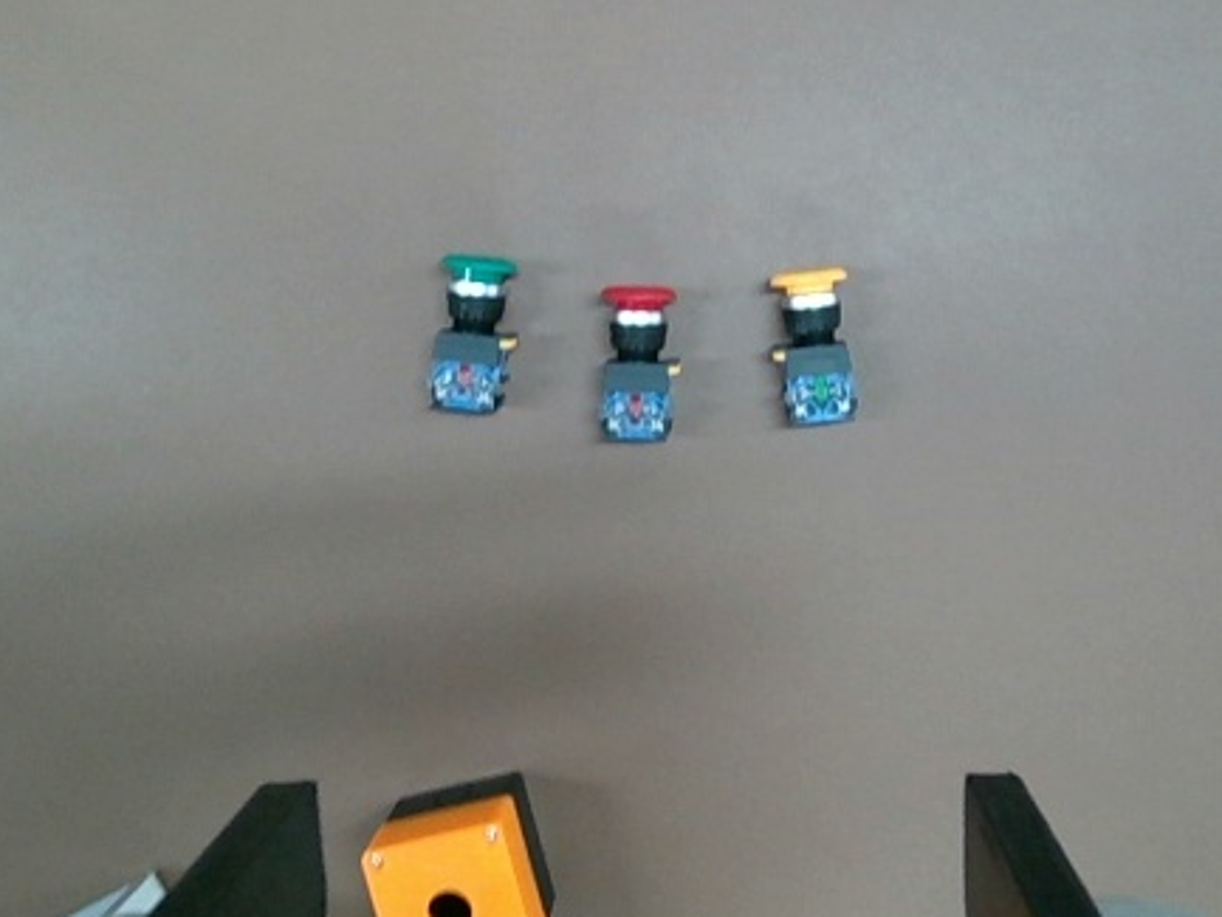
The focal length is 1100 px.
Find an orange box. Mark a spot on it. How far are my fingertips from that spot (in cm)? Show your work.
Where the fingertips would meet: at (642, 797), depth: about 16.4 cm
Orange box: at (455, 867), depth: about 53.1 cm
Forward = object depth - fingertip depth = 53.1 - 16.4 = 36.7 cm
Right of the fingertips: about -11.6 cm
Down from the fingertips: about 16.9 cm
Total distance = sqrt(forward^2 + right^2 + down^2) = sqrt(36.7^2 + (-11.6)^2 + 16.9^2) = 42.0 cm
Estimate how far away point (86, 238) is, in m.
0.568
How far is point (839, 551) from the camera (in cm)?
58.4
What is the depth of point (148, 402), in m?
0.575
